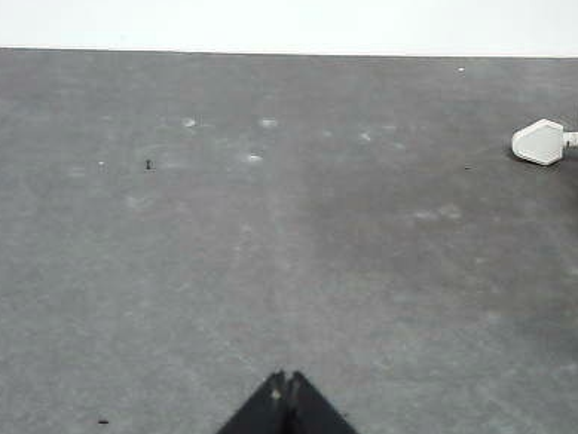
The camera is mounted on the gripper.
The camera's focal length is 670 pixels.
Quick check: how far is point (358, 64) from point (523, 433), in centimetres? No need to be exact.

50 cm

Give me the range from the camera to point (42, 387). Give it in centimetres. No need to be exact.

29 cm

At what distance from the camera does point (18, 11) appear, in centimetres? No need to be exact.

70 cm

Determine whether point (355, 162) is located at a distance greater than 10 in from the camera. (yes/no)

yes

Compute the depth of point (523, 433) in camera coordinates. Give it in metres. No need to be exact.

0.28 m

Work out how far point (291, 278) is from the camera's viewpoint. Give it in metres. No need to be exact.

0.37 m

